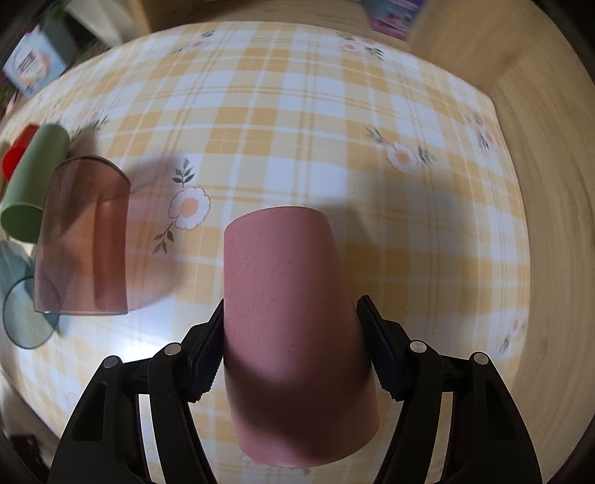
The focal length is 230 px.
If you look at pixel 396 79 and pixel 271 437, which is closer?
pixel 271 437

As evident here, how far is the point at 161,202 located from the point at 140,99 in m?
0.136

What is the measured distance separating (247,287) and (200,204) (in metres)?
0.088

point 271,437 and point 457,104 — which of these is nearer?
point 271,437

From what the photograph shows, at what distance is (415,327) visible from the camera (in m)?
0.143

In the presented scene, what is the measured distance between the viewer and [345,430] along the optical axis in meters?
0.061

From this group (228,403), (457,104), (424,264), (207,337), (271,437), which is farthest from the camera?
(457,104)

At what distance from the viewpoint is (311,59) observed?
7.15 inches

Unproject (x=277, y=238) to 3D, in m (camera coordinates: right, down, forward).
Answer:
(-0.007, -0.004, 0.093)

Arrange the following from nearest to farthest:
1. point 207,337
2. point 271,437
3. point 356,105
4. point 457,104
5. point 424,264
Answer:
point 271,437
point 207,337
point 424,264
point 356,105
point 457,104

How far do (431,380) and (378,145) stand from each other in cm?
17.0

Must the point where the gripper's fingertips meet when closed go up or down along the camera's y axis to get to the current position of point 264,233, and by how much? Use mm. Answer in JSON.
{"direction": "up", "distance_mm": 42}

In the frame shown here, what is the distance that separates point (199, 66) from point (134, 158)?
12.3cm

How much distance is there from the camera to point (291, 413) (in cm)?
6.2

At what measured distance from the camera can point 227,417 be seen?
4.84 inches

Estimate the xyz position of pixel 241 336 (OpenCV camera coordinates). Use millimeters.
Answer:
(-20, 34, 81)

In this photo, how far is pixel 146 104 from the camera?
160mm

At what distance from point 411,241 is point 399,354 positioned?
10.7 cm

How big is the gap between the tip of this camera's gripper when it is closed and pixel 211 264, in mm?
60

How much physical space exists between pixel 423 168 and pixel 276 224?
0.150 meters

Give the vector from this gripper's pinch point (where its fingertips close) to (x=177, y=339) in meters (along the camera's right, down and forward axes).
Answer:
(-0.079, 0.025, 0.001)

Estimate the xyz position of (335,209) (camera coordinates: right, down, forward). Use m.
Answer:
(0.029, -0.026, 0.153)

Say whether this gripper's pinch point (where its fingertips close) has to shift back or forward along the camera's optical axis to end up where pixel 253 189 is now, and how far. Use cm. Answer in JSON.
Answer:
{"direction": "forward", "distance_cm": 2.2}

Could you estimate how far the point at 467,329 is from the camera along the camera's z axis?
0.477ft

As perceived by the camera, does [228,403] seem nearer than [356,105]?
Yes

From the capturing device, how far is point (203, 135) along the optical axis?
15.7 centimetres

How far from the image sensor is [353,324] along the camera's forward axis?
87 mm
